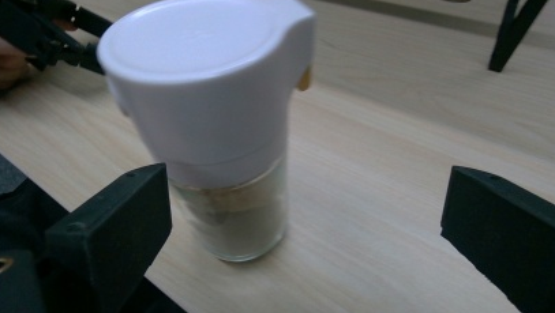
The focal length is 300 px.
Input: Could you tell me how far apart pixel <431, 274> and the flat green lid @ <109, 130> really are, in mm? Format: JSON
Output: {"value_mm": null}
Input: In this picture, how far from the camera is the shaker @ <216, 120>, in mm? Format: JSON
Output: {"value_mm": 113}
